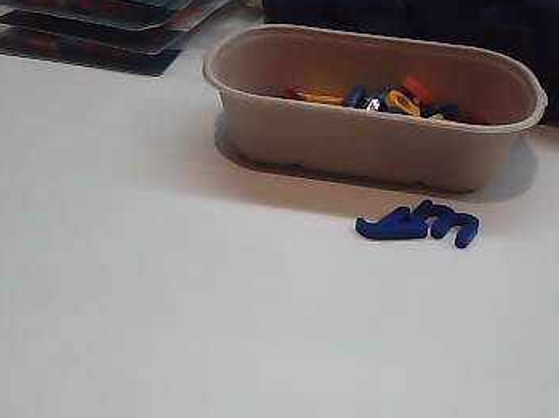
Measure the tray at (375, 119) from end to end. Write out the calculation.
Real size ≈ 16.2 cm
Endpoints: (217, 91), (529, 128)
Apparent size = √((529 − 217)² + (128 − 91)²) = 314 px
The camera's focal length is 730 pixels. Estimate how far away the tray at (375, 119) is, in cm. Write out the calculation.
Distance = focal length × real size / apparent size = 730 × 16.2 / 314 = 37.7 cm
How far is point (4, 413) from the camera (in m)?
0.264
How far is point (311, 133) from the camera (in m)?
0.391
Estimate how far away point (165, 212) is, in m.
0.375
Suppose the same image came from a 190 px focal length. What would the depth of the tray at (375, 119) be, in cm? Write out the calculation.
Distance = focal length × real size / apparent size = 190 × 16.2 / 314 = 9.8 cm
